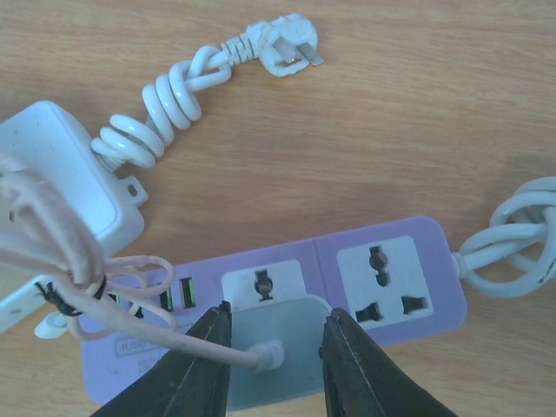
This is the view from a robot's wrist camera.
If a grasp were aimed at the exact centre of this view, on which side of the gripper would the purple power strip be, right or left?
=> left
A card covers exactly one half of the image, left or right. Which half must it be if the purple power strip is hidden?
=> left
